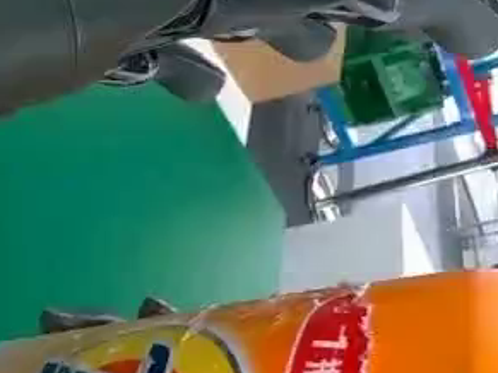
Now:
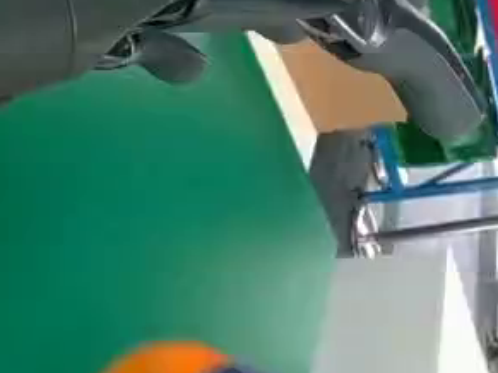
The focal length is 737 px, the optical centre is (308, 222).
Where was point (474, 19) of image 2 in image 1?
out of view
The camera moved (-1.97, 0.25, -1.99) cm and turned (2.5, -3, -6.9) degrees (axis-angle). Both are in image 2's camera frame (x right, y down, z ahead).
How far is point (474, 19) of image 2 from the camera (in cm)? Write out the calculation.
In image 1: out of view, so can't triangulate
Depth ≈ 287.1 cm
